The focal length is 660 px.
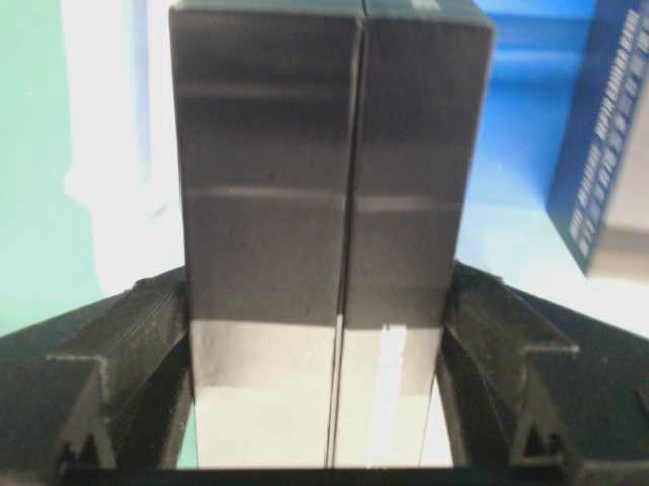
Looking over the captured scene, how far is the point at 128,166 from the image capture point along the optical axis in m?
0.26

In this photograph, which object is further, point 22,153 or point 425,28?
point 22,153

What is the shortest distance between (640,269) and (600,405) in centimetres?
23.6

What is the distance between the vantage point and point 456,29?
105 millimetres

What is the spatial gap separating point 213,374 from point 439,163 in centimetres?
6.6

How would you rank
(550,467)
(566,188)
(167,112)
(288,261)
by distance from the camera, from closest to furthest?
(550,467)
(288,261)
(167,112)
(566,188)

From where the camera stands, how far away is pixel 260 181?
0.392ft

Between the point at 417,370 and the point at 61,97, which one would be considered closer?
the point at 417,370

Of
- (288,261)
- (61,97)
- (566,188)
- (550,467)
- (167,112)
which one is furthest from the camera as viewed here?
(61,97)

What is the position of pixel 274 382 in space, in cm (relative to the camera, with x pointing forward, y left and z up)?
(14.2, 1.0, -2.8)

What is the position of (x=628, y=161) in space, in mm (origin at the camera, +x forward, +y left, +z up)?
(271, -127, 37)

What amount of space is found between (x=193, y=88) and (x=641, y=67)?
220 millimetres

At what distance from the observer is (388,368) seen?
138 millimetres

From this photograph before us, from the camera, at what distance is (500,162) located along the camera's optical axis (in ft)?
1.21

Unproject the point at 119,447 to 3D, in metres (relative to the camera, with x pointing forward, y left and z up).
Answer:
(0.116, 0.036, -0.035)

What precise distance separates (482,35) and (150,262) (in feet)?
0.69

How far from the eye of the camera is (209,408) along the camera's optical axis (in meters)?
0.15

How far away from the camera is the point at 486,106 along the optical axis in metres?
0.36

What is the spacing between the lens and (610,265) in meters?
0.29

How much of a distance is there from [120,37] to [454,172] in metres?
0.16

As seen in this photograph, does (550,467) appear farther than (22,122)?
No

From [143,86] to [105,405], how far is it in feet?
0.61

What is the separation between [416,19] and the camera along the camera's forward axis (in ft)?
0.34
